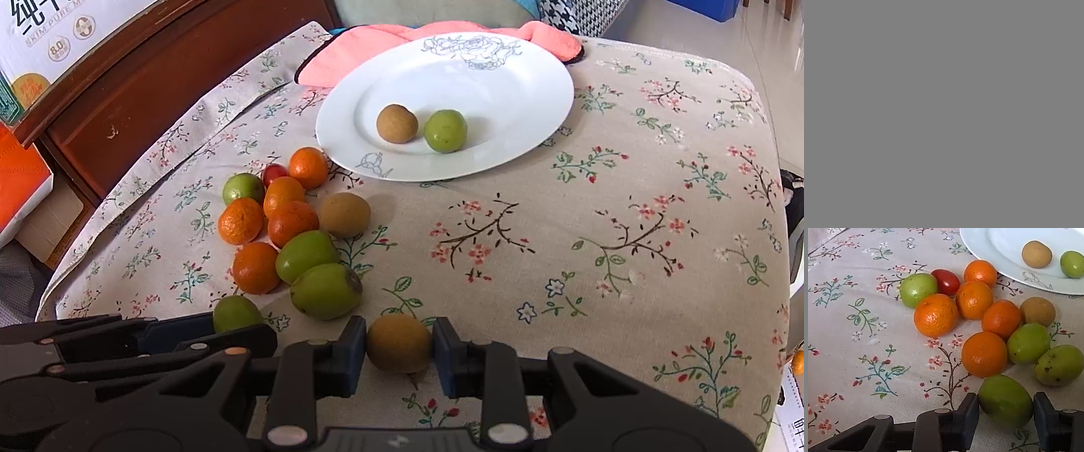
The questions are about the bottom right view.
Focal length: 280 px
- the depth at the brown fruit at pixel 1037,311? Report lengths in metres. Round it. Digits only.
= 0.21
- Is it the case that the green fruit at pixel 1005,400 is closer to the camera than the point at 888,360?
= Yes
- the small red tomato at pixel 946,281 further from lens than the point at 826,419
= Yes
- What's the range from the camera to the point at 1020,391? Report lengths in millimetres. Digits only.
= 142
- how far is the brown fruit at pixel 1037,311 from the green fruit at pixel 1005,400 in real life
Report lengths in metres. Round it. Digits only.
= 0.10
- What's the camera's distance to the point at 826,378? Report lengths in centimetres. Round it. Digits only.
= 19
